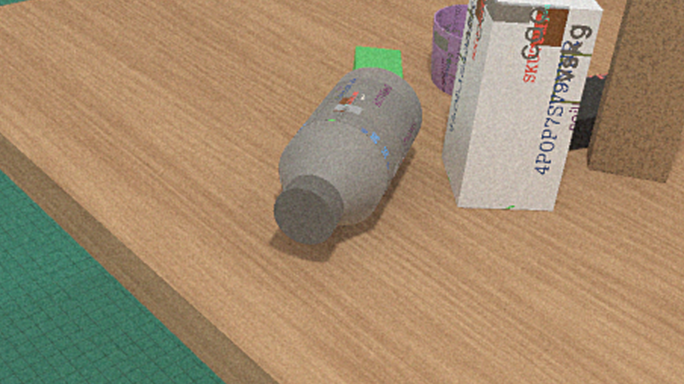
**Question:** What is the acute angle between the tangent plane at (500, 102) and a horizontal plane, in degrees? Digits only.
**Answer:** 90

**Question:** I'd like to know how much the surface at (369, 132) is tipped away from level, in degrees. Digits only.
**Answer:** 31

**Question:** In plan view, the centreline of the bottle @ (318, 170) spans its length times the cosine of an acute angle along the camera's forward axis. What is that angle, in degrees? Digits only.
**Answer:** 15

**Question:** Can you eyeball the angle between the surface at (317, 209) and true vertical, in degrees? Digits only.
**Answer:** 0

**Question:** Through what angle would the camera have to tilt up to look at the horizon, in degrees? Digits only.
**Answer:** 33

